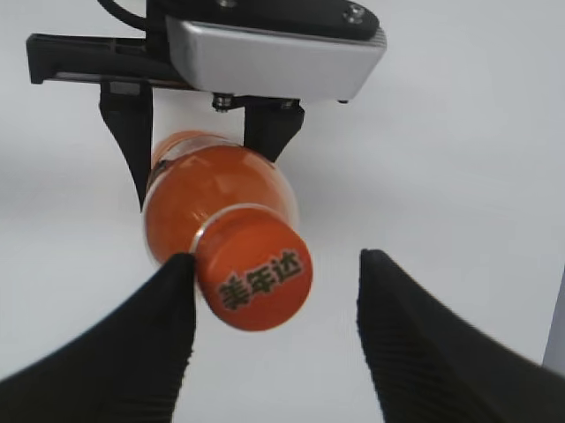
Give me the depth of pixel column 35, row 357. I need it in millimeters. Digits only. 325
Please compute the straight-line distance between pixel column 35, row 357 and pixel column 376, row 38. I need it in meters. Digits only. 0.328
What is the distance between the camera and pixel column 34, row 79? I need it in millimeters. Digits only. 194
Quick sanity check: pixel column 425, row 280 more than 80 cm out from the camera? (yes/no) No
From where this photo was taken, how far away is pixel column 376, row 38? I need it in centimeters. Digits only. 15.3
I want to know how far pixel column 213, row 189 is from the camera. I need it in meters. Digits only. 0.139
